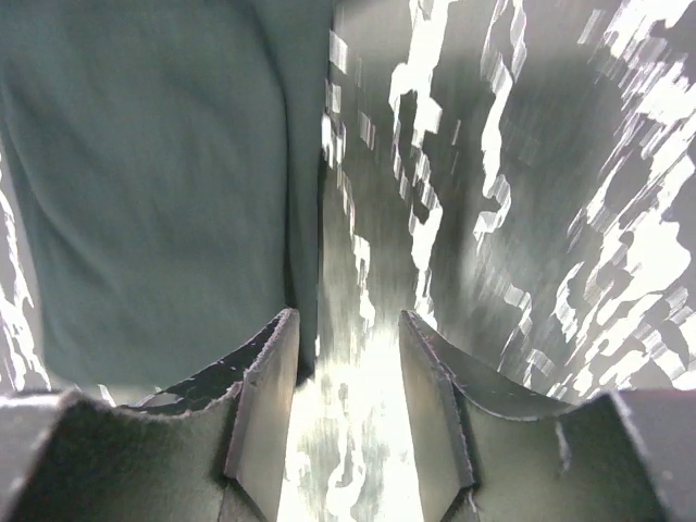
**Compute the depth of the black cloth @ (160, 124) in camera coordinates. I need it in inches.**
9.9 inches.

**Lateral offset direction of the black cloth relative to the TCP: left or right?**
Left.

